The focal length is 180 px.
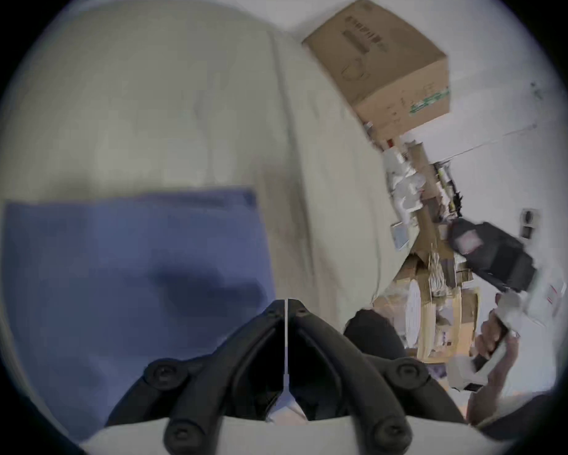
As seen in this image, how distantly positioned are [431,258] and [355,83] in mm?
1172

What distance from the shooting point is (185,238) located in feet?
0.393

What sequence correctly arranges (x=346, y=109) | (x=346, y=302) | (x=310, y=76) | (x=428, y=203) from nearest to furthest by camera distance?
(x=346, y=302), (x=310, y=76), (x=346, y=109), (x=428, y=203)

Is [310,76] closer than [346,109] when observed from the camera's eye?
Yes

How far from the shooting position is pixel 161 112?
4.71 inches

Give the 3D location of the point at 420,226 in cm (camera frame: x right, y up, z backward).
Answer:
(107.4, 1.0, -111.1)

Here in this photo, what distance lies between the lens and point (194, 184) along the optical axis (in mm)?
134

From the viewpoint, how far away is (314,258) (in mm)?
205

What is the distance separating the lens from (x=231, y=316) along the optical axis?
0.418 ft

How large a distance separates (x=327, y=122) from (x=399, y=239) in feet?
1.331

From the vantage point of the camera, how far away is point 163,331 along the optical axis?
0.091 m

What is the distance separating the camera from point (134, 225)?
0.096 meters

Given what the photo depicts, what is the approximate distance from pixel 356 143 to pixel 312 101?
181 millimetres

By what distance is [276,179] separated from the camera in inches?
7.66

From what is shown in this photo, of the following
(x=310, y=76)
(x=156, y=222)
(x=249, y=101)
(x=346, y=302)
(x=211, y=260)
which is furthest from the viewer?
(x=310, y=76)

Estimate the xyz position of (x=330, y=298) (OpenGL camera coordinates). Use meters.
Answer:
(0.060, -0.092, -0.211)

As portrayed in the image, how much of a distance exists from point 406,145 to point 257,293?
1.780 meters

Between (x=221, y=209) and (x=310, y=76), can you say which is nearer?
(x=221, y=209)

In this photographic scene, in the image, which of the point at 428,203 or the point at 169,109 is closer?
the point at 169,109

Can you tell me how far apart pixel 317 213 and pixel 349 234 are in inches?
3.20

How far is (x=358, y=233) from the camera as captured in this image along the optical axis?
11.50 inches

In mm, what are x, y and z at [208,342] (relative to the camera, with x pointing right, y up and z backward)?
(-59, -89, -109)

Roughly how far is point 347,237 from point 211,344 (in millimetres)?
233
